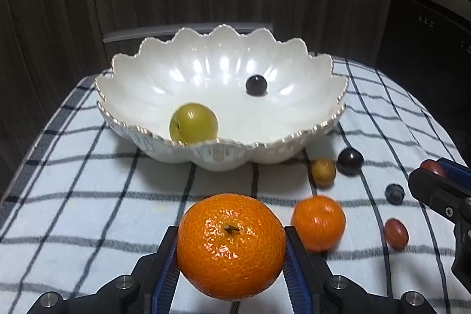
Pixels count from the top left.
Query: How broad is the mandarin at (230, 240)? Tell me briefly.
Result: roughly 0.042m
